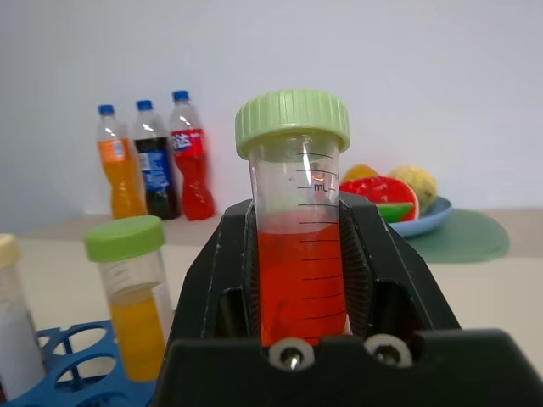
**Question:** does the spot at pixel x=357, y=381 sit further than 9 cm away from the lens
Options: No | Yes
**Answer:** No

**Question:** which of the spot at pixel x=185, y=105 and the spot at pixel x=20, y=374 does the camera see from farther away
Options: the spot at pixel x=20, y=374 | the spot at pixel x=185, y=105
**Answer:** the spot at pixel x=185, y=105

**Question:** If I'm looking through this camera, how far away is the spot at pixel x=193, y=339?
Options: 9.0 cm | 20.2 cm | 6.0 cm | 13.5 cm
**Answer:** 6.0 cm

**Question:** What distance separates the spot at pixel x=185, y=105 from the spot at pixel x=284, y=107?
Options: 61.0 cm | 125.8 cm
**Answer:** 61.0 cm

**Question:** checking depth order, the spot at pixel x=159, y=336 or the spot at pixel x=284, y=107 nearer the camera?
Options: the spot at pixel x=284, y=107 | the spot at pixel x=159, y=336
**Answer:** the spot at pixel x=284, y=107

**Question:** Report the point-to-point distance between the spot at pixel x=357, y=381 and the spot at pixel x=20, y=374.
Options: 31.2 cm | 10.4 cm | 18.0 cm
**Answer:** 18.0 cm

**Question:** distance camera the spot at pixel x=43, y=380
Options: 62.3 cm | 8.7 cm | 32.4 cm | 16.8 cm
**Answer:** 16.8 cm

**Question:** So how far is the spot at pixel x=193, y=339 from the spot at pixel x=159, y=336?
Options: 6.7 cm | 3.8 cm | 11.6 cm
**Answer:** 11.6 cm

